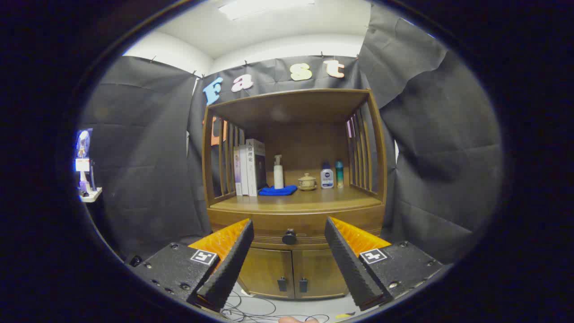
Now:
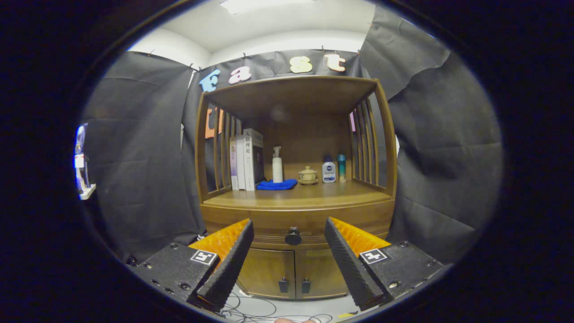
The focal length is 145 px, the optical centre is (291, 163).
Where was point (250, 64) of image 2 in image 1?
[251, 72]
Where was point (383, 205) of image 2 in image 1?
[374, 209]
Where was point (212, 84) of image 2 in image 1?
[215, 92]
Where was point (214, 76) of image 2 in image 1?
[217, 84]
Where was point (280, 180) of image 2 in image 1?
[280, 186]
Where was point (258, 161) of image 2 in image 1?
[260, 169]
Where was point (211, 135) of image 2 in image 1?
[216, 143]
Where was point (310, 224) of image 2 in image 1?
[306, 227]
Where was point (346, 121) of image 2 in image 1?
[344, 129]
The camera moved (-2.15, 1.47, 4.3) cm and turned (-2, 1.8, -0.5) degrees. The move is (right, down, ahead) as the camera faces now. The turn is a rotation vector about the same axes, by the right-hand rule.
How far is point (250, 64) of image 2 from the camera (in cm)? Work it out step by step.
In image 1: (251, 72)
Lens distortion: too large to triangulate
Estimated depth ≈ 100.2 cm
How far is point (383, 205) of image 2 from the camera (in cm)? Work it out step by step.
In image 1: (374, 209)
Lens distortion: too large to triangulate
Estimated depth ≈ 29.7 cm
